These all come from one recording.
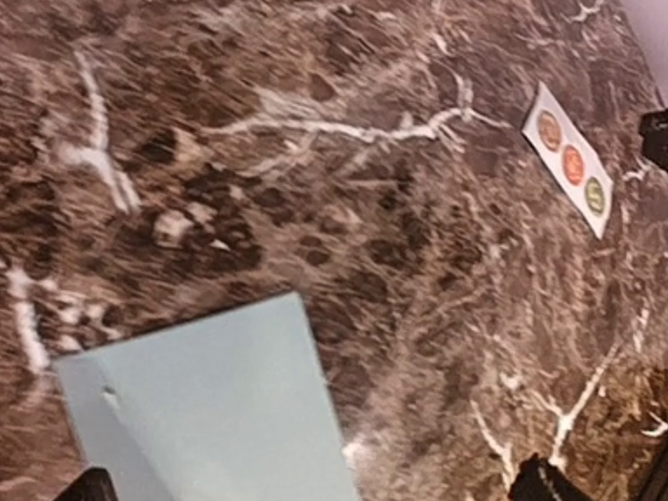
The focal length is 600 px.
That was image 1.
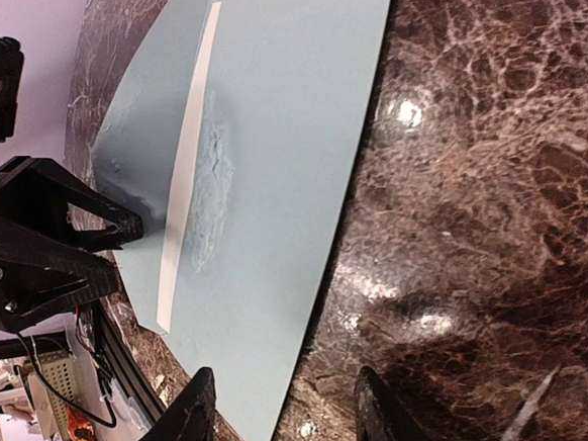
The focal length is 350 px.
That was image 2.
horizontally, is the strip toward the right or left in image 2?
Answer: left
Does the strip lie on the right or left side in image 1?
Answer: right
